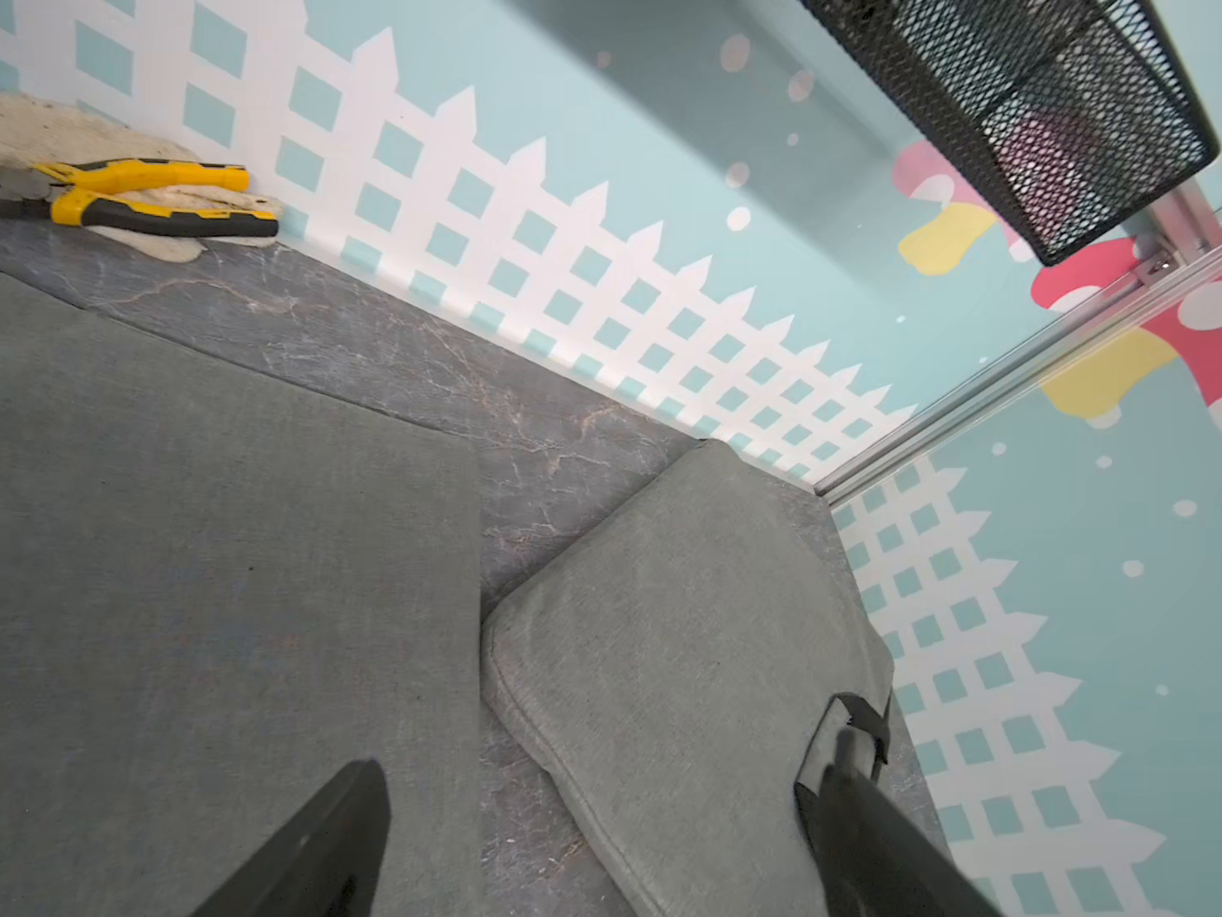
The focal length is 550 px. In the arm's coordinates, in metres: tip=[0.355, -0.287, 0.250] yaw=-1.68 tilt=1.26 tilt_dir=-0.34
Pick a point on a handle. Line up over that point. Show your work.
Handle: at (81, 208)
Spot straight below the gripper: (305, 909)
Offset right in the picture ≈ -0.229 m
Offset up in the picture ≈ 0.314 m
Picture right, in the arm's axes = (cos(yaw), sin(yaw)) = (cos(-1.68), sin(-1.68)) = (-0.109, -0.994)
Picture up, in the arm's axes = (-sin(yaw), cos(yaw)) = (0.994, -0.109)
Move = offset right × picture right + offset up × picture up = -0.229 × (-0.109, -0.994) + 0.314 × (0.994, -0.109) = (0.337, 0.193) m
Goal = tip + move = (0.355, -0.287) + (0.337, 0.193) = (0.692, -0.094) m
Distance to move = √(0.337² + 0.193²) = 0.388 m
Lined up before the move (within 0.02 m)? 0.388 ≥ 0.02, so no
